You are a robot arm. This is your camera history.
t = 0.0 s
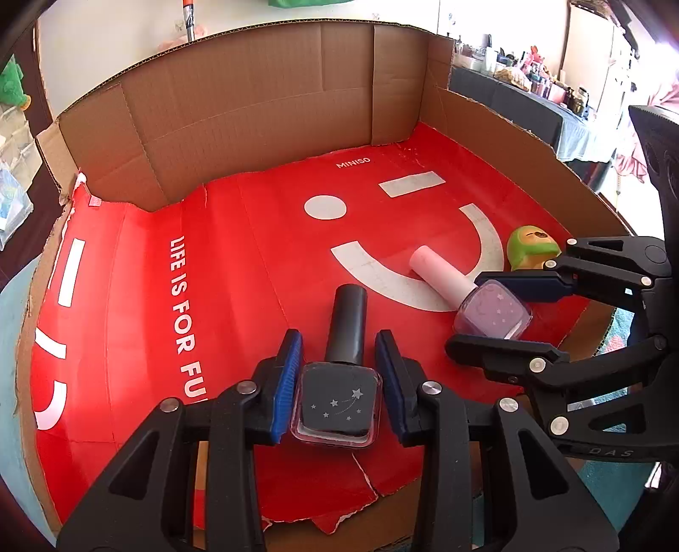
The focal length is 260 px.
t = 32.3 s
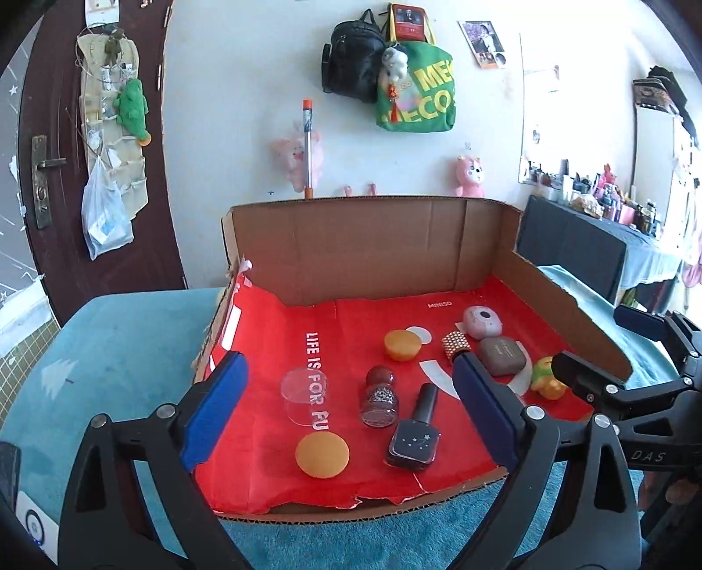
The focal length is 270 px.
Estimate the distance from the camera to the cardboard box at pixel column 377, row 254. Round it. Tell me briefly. That's 33cm.
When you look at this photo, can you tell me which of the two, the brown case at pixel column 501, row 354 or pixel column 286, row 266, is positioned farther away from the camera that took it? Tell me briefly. Pixel column 286, row 266 is deeper.
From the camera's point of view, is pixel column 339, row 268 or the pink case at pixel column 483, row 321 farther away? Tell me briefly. That's pixel column 339, row 268.
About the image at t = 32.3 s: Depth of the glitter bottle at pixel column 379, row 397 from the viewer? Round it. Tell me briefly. About 19cm.
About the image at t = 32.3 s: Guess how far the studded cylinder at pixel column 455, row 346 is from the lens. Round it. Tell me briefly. It's about 25cm away.
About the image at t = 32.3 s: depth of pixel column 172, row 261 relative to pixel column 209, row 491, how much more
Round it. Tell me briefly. 104cm, approximately.
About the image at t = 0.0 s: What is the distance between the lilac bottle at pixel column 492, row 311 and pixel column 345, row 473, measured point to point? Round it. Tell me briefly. approx 10cm
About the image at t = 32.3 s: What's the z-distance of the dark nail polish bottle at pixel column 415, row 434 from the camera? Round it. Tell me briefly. 17cm from the camera.
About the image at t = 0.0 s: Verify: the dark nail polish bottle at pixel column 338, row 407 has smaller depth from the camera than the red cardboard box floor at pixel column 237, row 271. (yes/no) Yes.
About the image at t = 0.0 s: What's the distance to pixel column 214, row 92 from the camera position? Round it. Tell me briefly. Its depth is about 15cm.
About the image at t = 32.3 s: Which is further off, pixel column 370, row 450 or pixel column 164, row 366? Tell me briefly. The farther one is pixel column 164, row 366.
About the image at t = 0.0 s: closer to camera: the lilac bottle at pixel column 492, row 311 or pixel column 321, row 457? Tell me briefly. Pixel column 321, row 457 is nearer.
